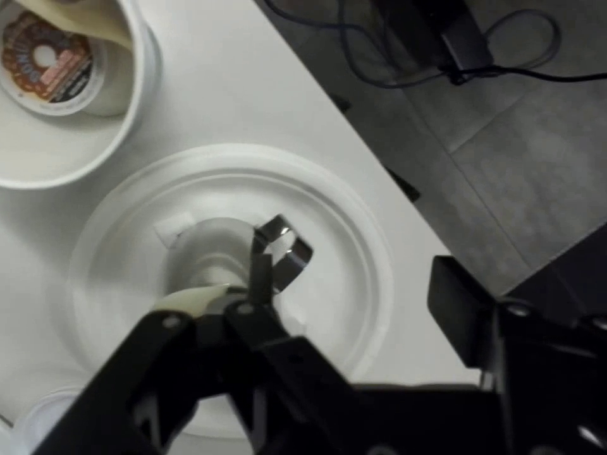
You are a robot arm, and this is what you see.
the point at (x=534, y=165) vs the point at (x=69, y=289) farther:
The point at (x=534, y=165)
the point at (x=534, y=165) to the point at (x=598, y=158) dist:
16.2 cm
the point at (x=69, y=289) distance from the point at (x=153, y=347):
23.4 cm
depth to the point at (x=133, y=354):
10.0 cm
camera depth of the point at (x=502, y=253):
130.6 cm
